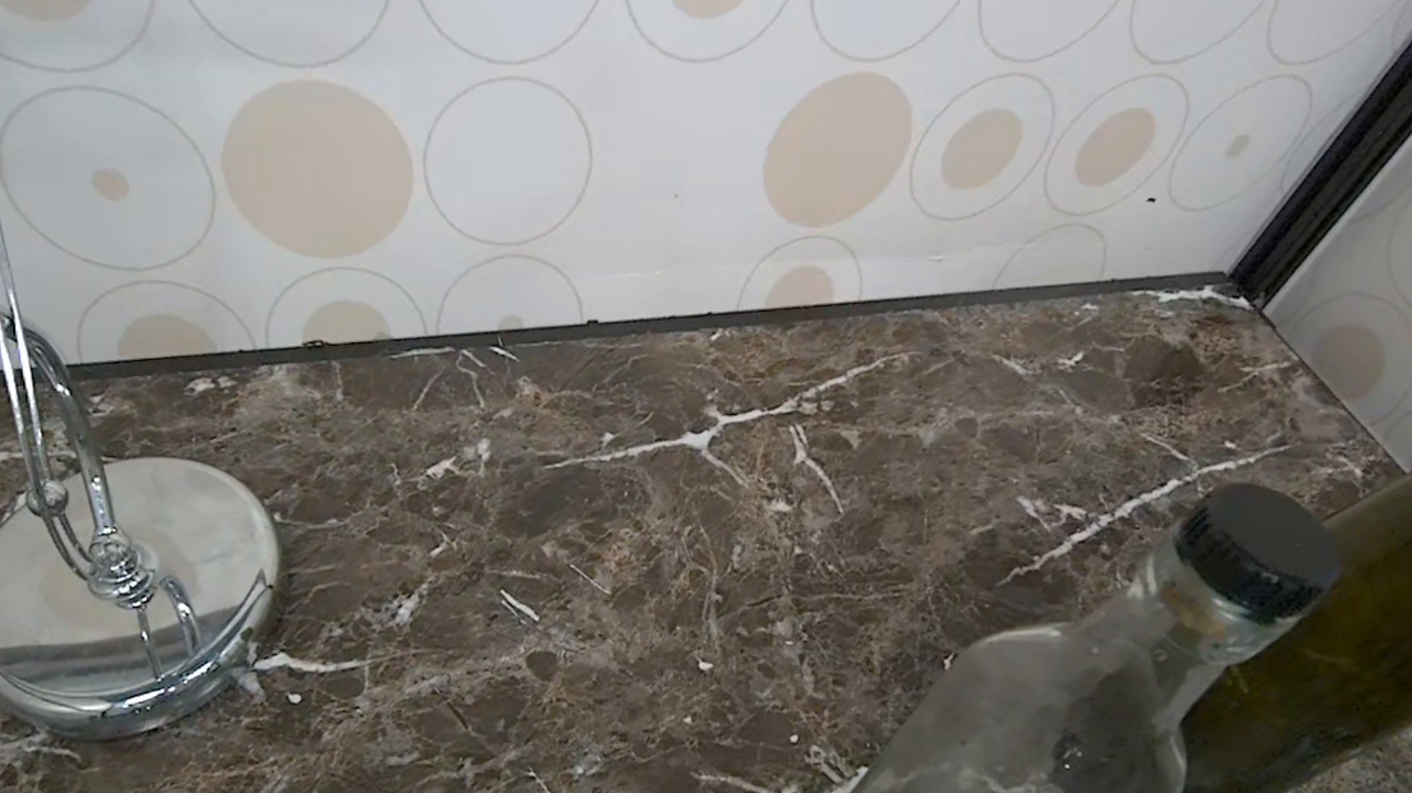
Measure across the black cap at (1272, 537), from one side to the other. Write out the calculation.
Real span ≈ 2.7 cm
Opposite edges: (1219, 593), (1302, 506)
Apparent span = sqrt((1302 - 1219)^2 + (593 - 506)^2) = 120 px
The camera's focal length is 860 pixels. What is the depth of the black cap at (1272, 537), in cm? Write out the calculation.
Distance from the camera = focal length * real span / apparent span = 860 * 2.7 / 120 = 19.4 cm
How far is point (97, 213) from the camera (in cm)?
48.9
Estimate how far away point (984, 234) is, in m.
0.67
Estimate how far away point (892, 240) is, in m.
0.65
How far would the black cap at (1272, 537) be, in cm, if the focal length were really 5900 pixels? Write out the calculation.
Distance from the camera = focal length * real span / apparent span = 5900 * 2.7 / 120 = 132.8 cm
